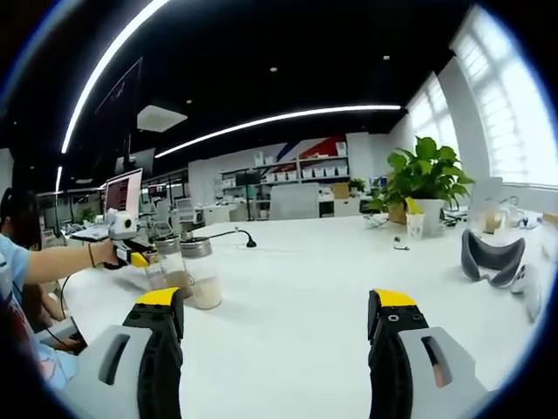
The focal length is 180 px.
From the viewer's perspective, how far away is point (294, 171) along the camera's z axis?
17.482ft

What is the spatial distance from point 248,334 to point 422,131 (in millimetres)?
4097

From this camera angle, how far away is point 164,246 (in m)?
0.289

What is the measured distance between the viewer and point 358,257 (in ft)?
1.480

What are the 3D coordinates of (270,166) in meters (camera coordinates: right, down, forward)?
(-0.193, -1.279, 5.448)

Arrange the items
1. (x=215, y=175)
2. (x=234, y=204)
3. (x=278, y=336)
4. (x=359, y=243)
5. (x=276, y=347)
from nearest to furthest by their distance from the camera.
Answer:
(x=276, y=347) → (x=278, y=336) → (x=359, y=243) → (x=234, y=204) → (x=215, y=175)

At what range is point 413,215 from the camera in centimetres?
47.7

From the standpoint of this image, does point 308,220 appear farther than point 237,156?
No

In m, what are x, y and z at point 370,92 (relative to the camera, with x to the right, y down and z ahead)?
(1.867, -2.344, 2.804)

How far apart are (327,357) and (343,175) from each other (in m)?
5.134

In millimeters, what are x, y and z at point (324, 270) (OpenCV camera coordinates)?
(111, 143, 404)

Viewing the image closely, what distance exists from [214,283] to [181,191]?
5.824 metres

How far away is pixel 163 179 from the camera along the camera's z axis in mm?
5228

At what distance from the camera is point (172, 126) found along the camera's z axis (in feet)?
10.013

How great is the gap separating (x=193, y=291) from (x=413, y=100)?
442.8cm

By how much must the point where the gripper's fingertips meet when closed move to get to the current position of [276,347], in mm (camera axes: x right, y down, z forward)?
(-12, 118, 55)

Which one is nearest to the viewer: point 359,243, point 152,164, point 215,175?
point 359,243

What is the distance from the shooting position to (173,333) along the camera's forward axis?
0.065 metres

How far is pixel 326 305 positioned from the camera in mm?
264

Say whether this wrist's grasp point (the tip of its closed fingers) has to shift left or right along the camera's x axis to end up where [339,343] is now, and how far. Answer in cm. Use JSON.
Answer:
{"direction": "right", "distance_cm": 6.6}

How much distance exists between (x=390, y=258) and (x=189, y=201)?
13.071 ft

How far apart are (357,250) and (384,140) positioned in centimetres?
540.8

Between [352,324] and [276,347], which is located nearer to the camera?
[276,347]

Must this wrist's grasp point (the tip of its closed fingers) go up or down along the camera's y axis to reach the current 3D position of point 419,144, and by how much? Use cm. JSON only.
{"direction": "up", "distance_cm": 29.2}

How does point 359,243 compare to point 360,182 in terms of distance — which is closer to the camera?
point 359,243

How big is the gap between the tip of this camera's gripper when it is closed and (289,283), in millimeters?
256

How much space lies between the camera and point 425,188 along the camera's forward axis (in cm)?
49.7
